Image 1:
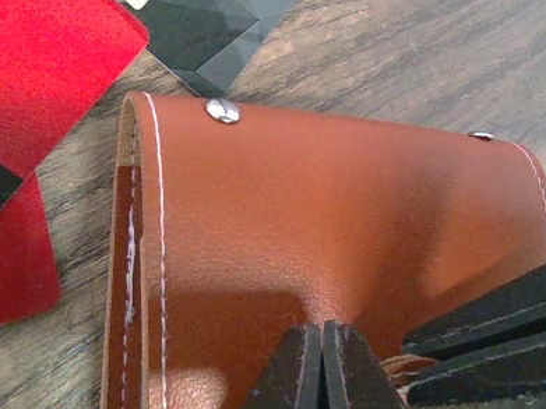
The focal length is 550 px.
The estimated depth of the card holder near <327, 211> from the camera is 10 centimetres.
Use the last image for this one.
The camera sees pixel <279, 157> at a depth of 10 centimetres.
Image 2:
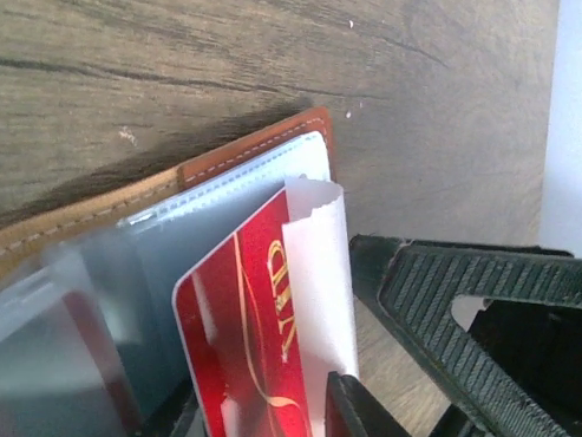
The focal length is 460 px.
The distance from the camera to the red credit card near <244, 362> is 9 centimetres.
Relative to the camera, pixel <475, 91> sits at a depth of 26 centimetres.
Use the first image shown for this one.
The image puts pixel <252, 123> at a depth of 10 centimetres.
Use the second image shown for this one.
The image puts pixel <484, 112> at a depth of 28 centimetres.
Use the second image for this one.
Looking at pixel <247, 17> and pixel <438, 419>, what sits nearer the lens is pixel <247, 17>.
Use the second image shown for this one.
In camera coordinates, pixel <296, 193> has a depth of 10 centimetres.
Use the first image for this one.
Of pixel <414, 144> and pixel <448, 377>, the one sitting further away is pixel <414, 144>.
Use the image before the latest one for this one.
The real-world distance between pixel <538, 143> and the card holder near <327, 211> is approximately 10 centimetres.
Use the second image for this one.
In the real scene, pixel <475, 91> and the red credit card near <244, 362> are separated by 23 centimetres, point to point.
